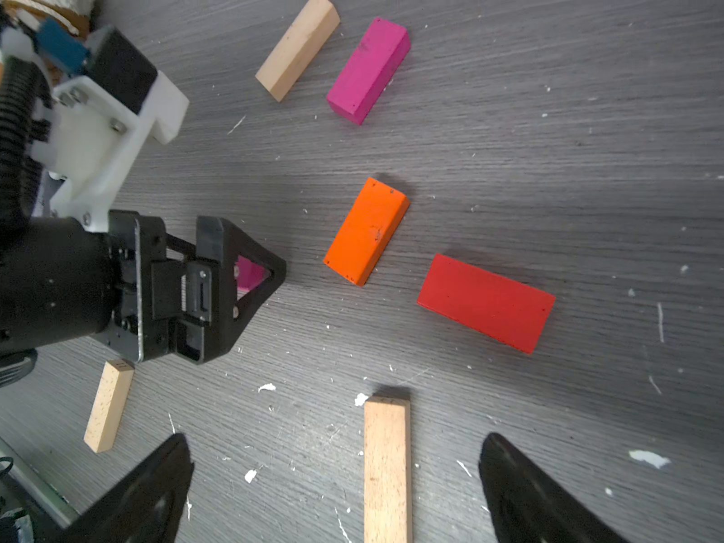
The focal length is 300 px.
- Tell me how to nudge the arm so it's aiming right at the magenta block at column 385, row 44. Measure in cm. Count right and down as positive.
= [3, -12]
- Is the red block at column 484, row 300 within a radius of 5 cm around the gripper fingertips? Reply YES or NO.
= NO
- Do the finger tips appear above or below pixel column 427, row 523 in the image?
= above
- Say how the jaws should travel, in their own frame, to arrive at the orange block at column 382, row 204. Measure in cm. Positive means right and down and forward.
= [2, -4, 13]
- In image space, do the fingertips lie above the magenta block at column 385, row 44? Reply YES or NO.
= NO
